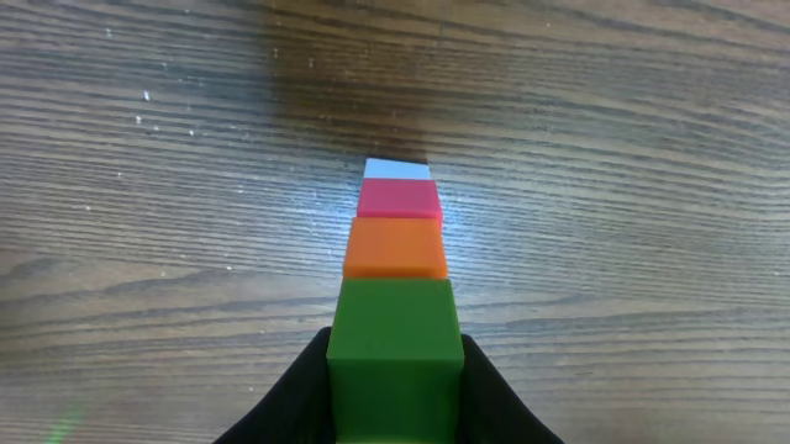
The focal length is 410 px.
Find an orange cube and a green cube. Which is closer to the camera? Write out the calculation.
Orange cube: at (396, 248), depth ~ 10.5 cm
Green cube: at (396, 349), depth ~ 7.6 cm
Comparison: 7.6 < 10.5
Closer to the camera: green cube
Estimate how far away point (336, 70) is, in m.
0.153
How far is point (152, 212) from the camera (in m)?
0.181
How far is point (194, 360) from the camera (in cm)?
22.4
